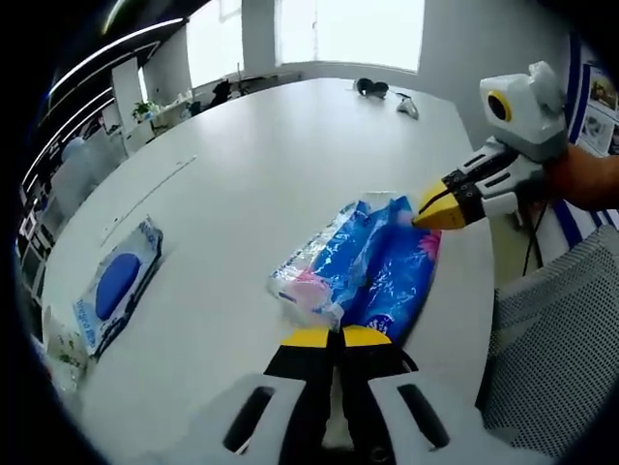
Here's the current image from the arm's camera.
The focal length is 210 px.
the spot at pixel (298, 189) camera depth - 0.269 m.
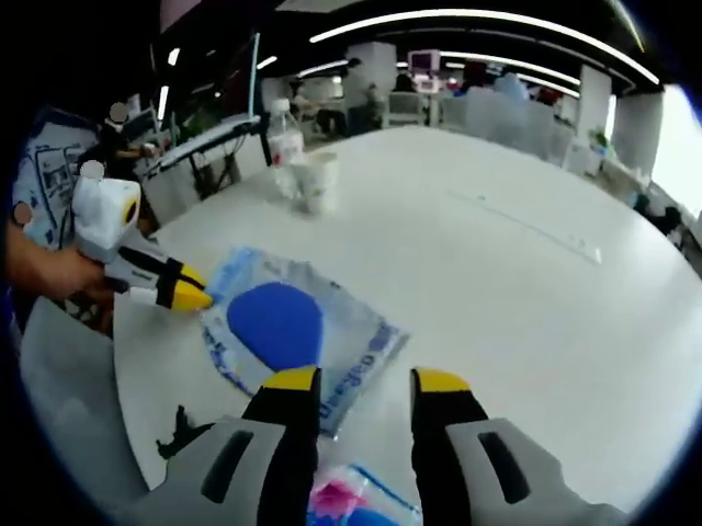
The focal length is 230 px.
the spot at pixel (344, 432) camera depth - 0.131 m.
